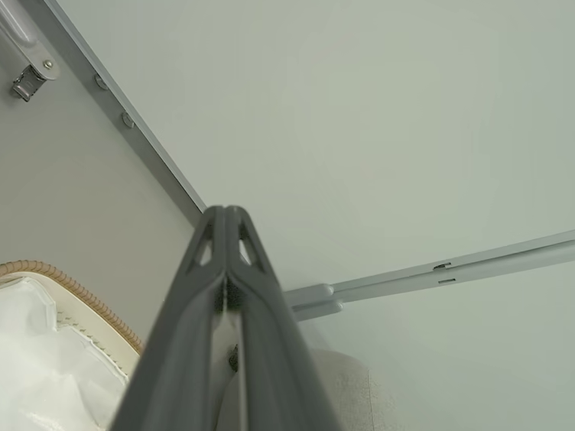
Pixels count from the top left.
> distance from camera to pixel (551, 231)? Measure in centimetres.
82.5
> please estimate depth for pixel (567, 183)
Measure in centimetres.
75.3
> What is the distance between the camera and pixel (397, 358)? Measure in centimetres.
110.0
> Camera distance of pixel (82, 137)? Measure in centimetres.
69.1
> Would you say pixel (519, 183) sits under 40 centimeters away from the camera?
no
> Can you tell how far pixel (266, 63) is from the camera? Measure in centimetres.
65.8
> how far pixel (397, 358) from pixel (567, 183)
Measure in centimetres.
60.7
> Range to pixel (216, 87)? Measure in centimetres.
68.5
